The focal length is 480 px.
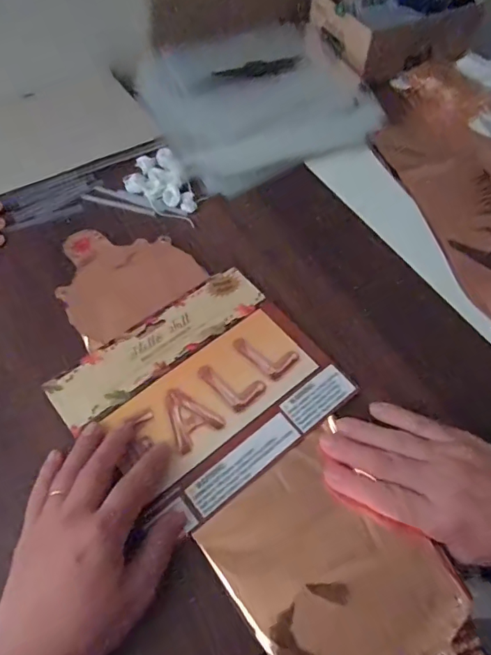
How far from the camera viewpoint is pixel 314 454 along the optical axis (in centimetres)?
34.8

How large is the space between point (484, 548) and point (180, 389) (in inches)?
9.17

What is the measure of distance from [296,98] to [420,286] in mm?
285

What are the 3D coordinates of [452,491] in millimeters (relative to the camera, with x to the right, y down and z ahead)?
(133, 106, 306)

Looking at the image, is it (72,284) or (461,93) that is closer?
(72,284)

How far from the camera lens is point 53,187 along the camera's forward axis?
1.648 feet

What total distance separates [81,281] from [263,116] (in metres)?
0.29

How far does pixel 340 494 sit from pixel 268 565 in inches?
2.69

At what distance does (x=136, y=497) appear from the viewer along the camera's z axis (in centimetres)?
30.9

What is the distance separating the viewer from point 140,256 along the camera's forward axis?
448 millimetres

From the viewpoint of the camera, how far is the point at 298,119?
1.839ft

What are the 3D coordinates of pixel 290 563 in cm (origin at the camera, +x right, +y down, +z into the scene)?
(3.0, 15.8, 31.9)

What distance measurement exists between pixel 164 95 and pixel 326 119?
19.2 cm

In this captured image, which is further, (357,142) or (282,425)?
(357,142)

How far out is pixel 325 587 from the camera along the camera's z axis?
313 millimetres

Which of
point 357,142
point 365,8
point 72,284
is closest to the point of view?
point 72,284

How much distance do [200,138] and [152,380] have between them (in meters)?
0.30

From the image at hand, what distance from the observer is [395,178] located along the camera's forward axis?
0.52 meters

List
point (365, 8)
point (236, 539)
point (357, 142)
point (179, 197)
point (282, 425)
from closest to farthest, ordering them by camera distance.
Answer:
point (236, 539)
point (282, 425)
point (179, 197)
point (357, 142)
point (365, 8)

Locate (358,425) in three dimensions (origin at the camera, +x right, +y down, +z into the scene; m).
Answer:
(0.083, 0.072, 0.350)

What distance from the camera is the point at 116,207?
1.587ft

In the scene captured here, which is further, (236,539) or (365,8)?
(365,8)

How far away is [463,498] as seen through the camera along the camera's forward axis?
11.96 inches
